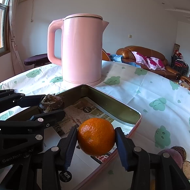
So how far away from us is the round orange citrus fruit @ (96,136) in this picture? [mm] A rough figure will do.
103 millimeters
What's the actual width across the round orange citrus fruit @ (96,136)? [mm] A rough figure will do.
43 millimeters
